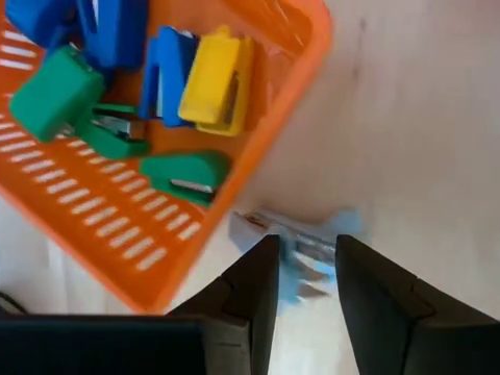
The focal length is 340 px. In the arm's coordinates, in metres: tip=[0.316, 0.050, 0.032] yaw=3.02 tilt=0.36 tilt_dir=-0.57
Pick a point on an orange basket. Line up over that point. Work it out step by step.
Orange basket: pixel (95, 234)
Spot straight below the gripper: (329, 216)
Offset right in the image ≈ -0.083 m
Offset up in the image ≈ -0.002 m
Image right, in the arm's axes = (cos(yaw), sin(yaw)) = (cos(3.02), sin(3.02)) = (-0.993, 0.121)
Image up, in the arm's axes = (-sin(yaw), cos(yaw)) = (-0.121, -0.993)
Move = offset right × image right + offset up × image up = -0.083 × (-0.993, 0.121) + (-0.002) × (-0.121, -0.993) = (0.083, -0.008) m
Goal = tip + move = (0.316, 0.050) + (0.083, -0.008) = (0.399, 0.042) m
Length of the move = √(0.083² + (-0.008)²) = 0.083 m
Lined up before the move (within 0.02 m)? 0.083 ≥ 0.02, so no
